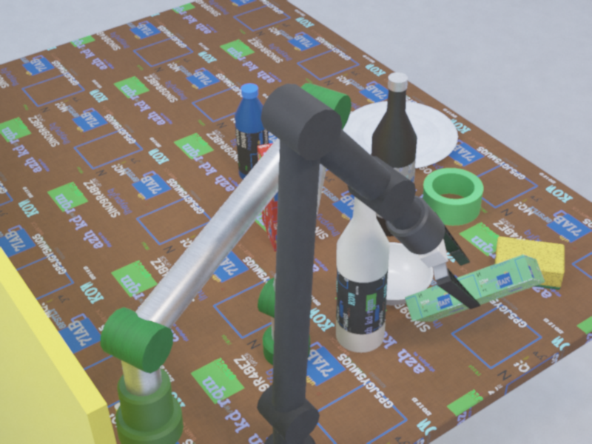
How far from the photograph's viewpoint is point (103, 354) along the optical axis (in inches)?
56.29

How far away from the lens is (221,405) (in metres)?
1.351

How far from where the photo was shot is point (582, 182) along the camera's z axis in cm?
305.6

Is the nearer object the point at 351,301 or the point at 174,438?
the point at 174,438

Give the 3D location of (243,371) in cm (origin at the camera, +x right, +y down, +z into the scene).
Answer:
(-8.0, 22.6, 139.8)

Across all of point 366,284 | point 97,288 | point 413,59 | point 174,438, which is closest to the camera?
point 174,438

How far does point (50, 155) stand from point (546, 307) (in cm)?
98.9

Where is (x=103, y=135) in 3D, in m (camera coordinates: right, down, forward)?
(-0.392, -0.177, 1.880)

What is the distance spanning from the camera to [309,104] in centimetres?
90.0

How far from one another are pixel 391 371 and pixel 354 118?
65.8 centimetres

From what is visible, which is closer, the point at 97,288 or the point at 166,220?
the point at 97,288

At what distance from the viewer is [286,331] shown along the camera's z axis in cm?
108.1

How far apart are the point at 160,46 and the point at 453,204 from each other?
34.63 inches

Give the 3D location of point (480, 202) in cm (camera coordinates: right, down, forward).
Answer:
(32.9, -3.5, 164.8)

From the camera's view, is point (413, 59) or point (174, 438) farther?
point (413, 59)

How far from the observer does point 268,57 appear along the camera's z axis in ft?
6.891

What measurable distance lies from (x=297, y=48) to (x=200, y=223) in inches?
25.20

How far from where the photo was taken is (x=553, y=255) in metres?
1.520

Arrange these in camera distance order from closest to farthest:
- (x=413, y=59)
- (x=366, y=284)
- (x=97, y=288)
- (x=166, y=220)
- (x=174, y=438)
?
1. (x=174, y=438)
2. (x=366, y=284)
3. (x=97, y=288)
4. (x=166, y=220)
5. (x=413, y=59)

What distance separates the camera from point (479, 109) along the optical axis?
11.145 feet

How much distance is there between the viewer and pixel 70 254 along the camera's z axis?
5.269 ft

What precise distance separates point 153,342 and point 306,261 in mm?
189

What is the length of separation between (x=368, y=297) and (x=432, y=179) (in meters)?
0.399
